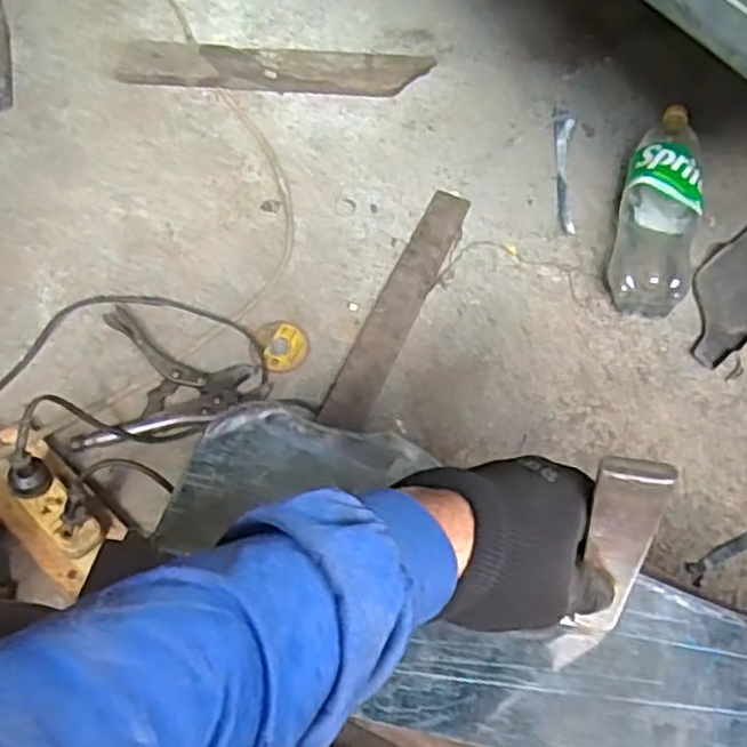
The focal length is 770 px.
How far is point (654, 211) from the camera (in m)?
0.938
